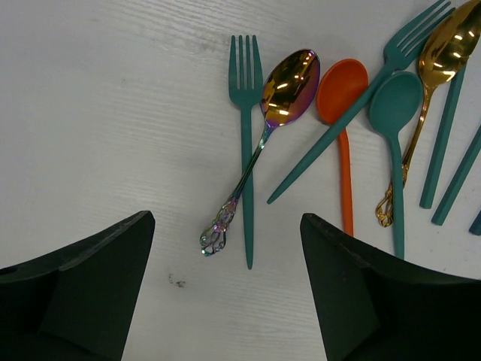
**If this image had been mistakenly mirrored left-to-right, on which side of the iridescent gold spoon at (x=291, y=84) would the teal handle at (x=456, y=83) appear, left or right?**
Left

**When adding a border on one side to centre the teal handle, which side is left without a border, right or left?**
Left

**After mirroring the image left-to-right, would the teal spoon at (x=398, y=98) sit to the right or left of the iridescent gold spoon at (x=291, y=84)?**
Left

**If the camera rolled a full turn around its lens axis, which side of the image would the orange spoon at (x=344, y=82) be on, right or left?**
Right

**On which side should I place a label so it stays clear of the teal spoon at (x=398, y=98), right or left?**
Left

